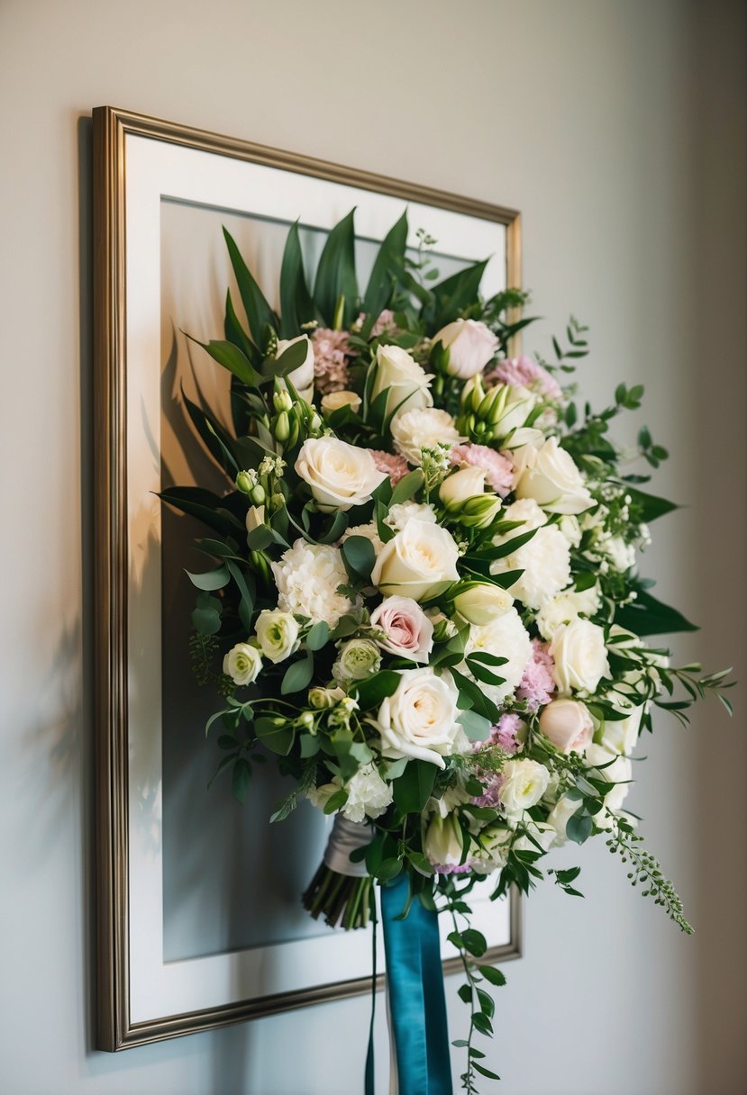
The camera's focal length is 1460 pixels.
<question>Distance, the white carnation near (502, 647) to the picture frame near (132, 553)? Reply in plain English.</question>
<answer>The picture frame near (132, 553) lies at a distance from the white carnation near (502, 647) of about 28.7 centimeters.</answer>
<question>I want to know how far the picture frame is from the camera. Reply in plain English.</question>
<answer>Along the camera's viewing axis, the picture frame is 109.1 centimeters out.</answer>
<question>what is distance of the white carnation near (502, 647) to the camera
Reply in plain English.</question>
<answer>The white carnation near (502, 647) sits 101.6 centimeters from the camera.</answer>
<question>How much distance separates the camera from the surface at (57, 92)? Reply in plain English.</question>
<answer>The surface at (57, 92) appears at a camera distance of 107.9 centimeters.</answer>
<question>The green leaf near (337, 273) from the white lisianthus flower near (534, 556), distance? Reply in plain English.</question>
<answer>The green leaf near (337, 273) and the white lisianthus flower near (534, 556) are 29.4 centimeters apart.</answer>
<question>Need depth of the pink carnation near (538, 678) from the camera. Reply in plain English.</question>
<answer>The pink carnation near (538, 678) sits 105.2 centimeters from the camera.</answer>
